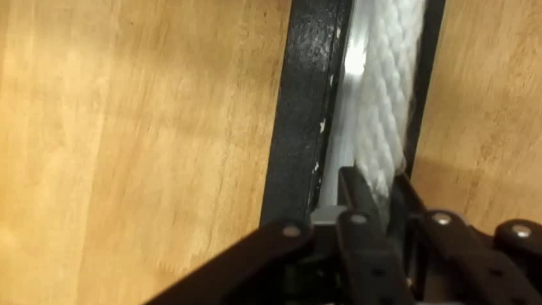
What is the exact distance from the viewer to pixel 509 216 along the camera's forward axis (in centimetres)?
26.3

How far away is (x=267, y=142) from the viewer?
11.37 inches

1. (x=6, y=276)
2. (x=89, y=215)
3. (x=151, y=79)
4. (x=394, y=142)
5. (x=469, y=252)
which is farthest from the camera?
(x=6, y=276)

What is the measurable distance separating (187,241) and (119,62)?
12.2cm

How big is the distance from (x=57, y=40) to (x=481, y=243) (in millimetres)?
288

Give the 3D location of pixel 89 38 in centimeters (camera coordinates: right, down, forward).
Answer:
(-11.5, -7.2, 30.6)

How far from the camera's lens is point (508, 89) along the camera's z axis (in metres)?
0.254

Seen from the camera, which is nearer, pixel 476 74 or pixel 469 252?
pixel 469 252

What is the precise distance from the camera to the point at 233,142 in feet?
0.963

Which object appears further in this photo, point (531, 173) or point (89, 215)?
point (89, 215)

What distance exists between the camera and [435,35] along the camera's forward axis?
0.677 feet

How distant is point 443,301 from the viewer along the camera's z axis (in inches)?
4.17

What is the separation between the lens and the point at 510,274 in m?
0.095

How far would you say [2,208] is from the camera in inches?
13.33

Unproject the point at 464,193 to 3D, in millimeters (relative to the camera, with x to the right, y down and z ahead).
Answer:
(110, 24, 267)

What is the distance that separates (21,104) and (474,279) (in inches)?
12.39

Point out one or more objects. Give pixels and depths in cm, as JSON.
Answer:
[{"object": "silvery groove", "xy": [346, 115], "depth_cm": 22.0}]

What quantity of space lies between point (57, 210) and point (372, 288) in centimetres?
28.9
